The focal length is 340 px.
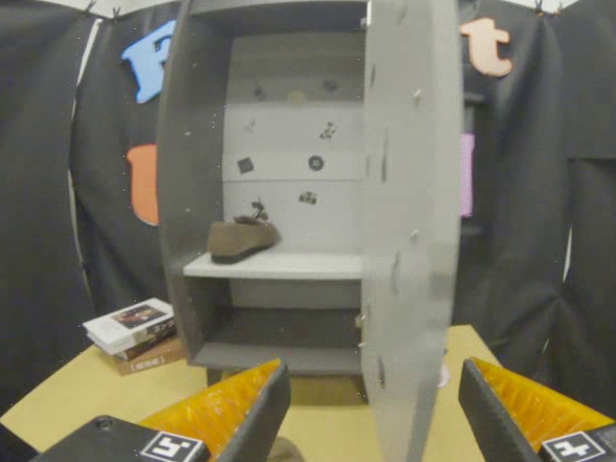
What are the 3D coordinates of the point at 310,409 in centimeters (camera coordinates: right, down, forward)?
(-1.1, 41.4, 61.5)

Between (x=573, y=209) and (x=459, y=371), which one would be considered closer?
(x=459, y=371)

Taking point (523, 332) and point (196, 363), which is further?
point (523, 332)

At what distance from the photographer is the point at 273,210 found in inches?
32.63

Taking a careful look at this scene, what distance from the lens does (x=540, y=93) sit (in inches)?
37.16

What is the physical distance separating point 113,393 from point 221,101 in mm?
848

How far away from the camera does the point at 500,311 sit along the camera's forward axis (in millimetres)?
1065

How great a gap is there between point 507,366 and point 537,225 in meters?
0.654

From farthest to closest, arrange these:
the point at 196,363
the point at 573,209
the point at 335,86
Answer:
the point at 573,209 > the point at 335,86 > the point at 196,363

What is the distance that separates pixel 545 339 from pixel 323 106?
123.5cm

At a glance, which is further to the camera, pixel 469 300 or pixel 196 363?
pixel 469 300

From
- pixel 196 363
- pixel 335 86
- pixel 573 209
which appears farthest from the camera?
pixel 573 209

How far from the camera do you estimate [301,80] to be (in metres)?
0.775

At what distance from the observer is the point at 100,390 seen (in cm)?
64.9

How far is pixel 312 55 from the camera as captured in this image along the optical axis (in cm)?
76.1

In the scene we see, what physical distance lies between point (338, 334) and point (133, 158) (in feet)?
3.062

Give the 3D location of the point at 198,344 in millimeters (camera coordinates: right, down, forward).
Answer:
(-236, 261, 654)

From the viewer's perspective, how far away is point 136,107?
108.1 cm

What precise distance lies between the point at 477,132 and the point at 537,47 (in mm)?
534

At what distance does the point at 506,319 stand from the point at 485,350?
15.18 inches

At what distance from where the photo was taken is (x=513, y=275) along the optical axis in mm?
1039

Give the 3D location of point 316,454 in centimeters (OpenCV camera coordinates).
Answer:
(-0.6, 43.1, 46.7)

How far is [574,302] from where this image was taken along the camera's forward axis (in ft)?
2.975
